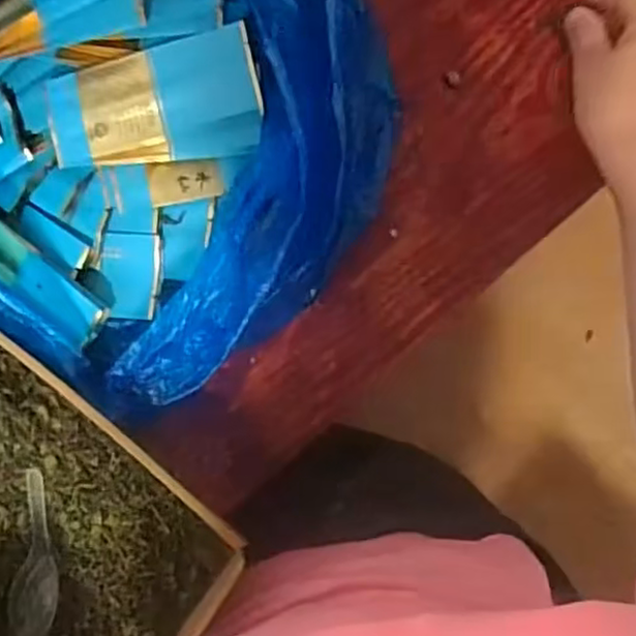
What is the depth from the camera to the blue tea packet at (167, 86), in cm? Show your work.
Edges: (49, 134), (258, 81)
True span across the view ≈ 13.2 cm
Span in the image = √((258 − 49)² + (134 − 81)²) = 216 px
Focal length ≈ 710 px
Distance from the camera = focal length × true span / span in the image = 710 × 13.2 / 216 = 43.4 cm
